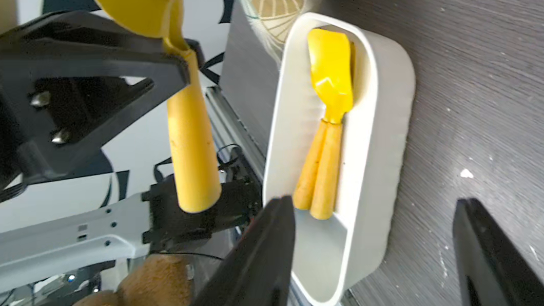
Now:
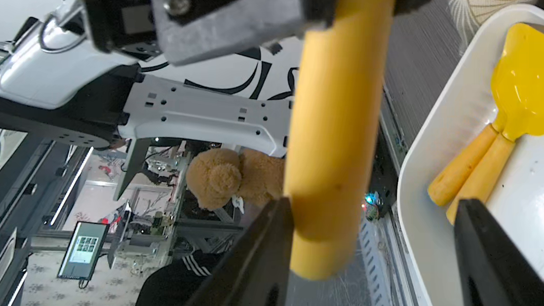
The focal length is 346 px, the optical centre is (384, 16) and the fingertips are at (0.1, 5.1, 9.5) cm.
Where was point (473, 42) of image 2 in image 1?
[284, 58]
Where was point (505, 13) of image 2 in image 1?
[298, 25]
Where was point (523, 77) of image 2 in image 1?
[329, 69]
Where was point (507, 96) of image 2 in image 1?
[326, 89]
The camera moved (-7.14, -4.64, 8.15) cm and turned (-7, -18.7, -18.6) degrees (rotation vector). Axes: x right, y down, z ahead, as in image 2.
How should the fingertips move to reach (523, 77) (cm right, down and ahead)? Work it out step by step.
Match in image 1: (329, 69)
Lens distortion: small
Without the rotation = (329, 69) rotated by (7, 18.7, 18.6) degrees = (434, 25)
Shift in x = 434 - 523 = -89 px
Pixels from centre = 434 - 384 = 50 px
Depth = (focal length * move right - pixels from centre * move ahead) / shift = (346 * (-7.14) - 50 * 8.15) / (-89) = (-2470.44 - 407.5) / (-89) = -2877.94 / (-89) = 32.3 cm
Right of the camera ~ 13.1 cm
Down from the camera ~ 5.3 cm
From the fingertips = (right, down, depth) - fingertips = (13.1, 5.3, 32.3) - (0.1, 5.1, 9.5) = (13.0, 0.2, 22.8) cm
Would closing now pinch that exact spot? no
